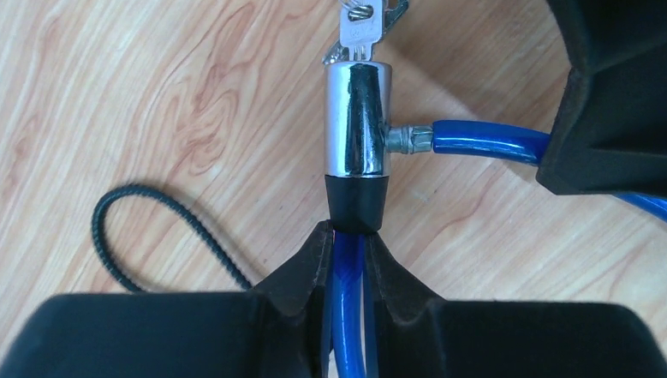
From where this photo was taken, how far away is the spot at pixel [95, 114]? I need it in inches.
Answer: It's 7.4 in away.
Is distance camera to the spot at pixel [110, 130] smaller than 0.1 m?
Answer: no
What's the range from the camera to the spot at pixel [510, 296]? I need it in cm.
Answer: It's about 16.1 cm away.
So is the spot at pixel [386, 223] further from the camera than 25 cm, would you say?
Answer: no
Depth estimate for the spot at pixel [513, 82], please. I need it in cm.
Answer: It's about 14.1 cm away.
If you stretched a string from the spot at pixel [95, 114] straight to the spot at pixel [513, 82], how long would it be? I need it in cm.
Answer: 19.4 cm or so.
